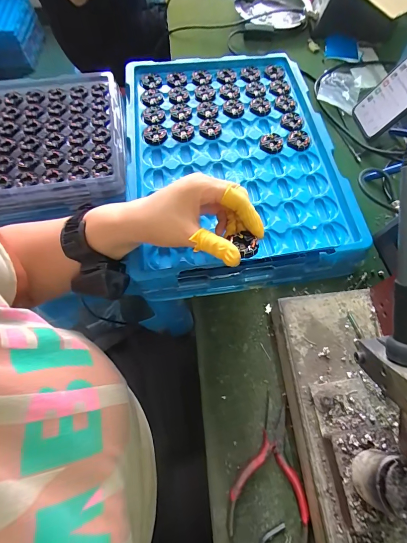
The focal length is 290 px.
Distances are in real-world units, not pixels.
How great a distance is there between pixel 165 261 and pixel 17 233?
0.574 ft

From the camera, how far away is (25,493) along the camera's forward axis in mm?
192

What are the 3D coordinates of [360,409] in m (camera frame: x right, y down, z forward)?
(0.138, 0.120, 0.250)

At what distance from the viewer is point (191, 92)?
0.452 metres

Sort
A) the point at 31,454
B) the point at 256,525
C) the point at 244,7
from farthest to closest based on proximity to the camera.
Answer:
the point at 244,7 > the point at 256,525 > the point at 31,454

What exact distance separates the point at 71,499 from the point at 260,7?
88.2 centimetres

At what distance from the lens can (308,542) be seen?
26.1cm

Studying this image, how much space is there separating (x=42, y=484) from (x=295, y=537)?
219 millimetres

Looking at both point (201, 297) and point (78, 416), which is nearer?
point (78, 416)

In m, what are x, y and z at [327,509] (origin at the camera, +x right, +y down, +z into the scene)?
(0.099, 0.188, 0.232)

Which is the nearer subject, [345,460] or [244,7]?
[345,460]

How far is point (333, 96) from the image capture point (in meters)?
0.501

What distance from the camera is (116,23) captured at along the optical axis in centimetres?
82.4

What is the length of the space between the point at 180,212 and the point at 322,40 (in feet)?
1.962

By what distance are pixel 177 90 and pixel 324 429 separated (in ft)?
1.600

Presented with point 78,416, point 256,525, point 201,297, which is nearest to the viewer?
point 78,416

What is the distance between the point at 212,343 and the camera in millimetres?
340

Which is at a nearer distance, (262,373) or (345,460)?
(345,460)

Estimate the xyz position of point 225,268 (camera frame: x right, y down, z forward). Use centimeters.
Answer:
(2.6, -0.4, 33.0)

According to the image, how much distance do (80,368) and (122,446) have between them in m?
0.078

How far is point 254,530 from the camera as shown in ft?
0.883

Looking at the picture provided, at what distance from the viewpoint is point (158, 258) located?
0.343 meters

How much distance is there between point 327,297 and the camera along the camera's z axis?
0.304 meters
